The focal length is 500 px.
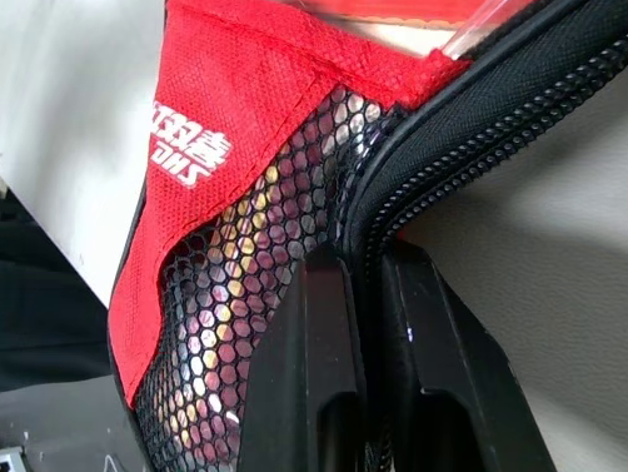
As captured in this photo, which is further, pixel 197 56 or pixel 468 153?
pixel 197 56

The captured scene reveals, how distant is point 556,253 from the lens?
9.1 cm

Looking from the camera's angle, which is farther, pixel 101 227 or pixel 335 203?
pixel 101 227

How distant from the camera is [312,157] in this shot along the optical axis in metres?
0.10

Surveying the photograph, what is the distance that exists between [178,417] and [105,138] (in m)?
0.17

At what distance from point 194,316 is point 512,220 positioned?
7.0 cm

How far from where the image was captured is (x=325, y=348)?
6.5cm

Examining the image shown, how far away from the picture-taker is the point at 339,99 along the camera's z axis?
9.8cm

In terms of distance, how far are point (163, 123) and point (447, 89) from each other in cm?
8.5

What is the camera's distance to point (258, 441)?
60mm

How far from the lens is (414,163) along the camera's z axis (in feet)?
0.24

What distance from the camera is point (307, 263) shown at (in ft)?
0.27

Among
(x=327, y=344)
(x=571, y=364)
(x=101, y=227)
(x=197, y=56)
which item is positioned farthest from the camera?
(x=101, y=227)

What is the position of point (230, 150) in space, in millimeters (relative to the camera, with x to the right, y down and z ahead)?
(-19, -19, 111)

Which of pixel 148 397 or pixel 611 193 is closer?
pixel 611 193

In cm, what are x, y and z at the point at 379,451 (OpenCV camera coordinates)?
(1.0, 3.2, 7.5)

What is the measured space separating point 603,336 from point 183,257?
8.7 centimetres

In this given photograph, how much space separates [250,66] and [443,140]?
0.06 metres

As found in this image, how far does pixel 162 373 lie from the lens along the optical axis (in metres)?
0.12

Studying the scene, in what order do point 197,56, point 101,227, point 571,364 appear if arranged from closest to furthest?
point 571,364, point 197,56, point 101,227

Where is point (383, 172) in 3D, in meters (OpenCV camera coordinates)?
(0.011, -0.010, 0.078)

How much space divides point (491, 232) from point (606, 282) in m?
0.02

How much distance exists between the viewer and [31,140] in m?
0.33
